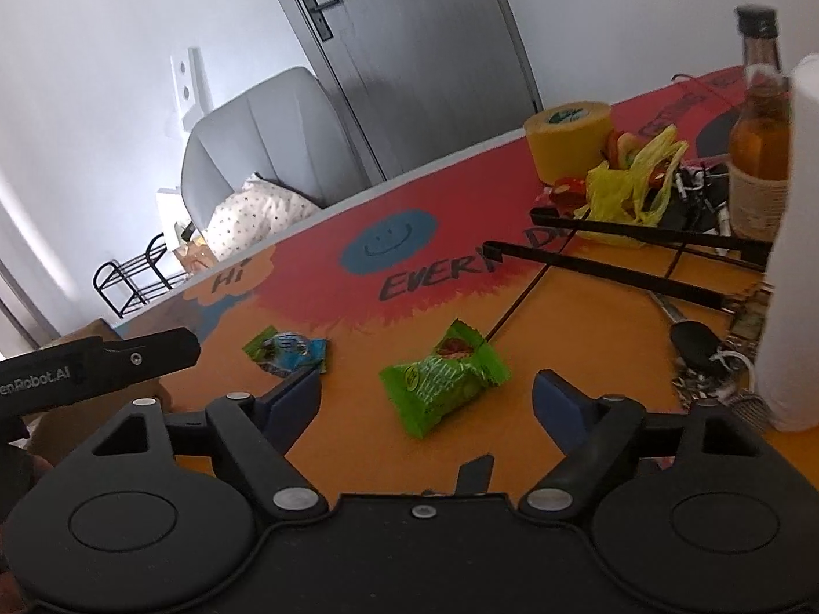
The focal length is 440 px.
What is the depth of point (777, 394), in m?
0.131
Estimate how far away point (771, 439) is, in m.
0.135
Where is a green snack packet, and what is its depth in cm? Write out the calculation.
Location: (426, 389)
Endpoints: (396, 408), (489, 345)
Apparent size = sqrt((489 - 396)**2 + (408 - 345)**2) = 112 px
Real size ~ 5.9 cm
Distance from the camera = focal length * real size / apparent size = 440 * 5.9 / 112 = 23.2 cm
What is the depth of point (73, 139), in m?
1.638
